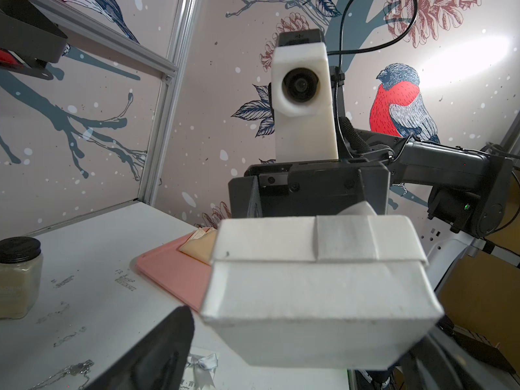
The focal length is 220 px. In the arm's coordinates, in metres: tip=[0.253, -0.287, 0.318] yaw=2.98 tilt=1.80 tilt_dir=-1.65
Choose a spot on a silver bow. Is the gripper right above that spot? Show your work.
Silver bow: pixel (203, 364)
Going straight down, the gripper lands at: (292, 314)
Gap right in the picture: about -0.044 m
Gap up in the picture: about 0.178 m, ignoring height (the point only appears below the landing spot because of the viewpoint)
Picture right, in the arm's axes = (cos(yaw), sin(yaw)) = (cos(2.98), sin(2.98)) = (-0.987, 0.161)
Picture up, in the arm's axes = (-sin(yaw), cos(yaw)) = (-0.161, -0.987)
Move = gap right * picture right + gap up * picture up = -0.044 * (-0.987, 0.161) + 0.178 * (-0.161, -0.987) = (0.015, -0.183) m
Target = tip + move = (0.253, -0.287) + (0.015, -0.183) = (0.268, -0.470) m
Distance to move = sqrt(0.015^2 + (-0.183)^2) = 0.184 m
Lined up (within 0.02 m)? 0.184 >= 0.02, so no
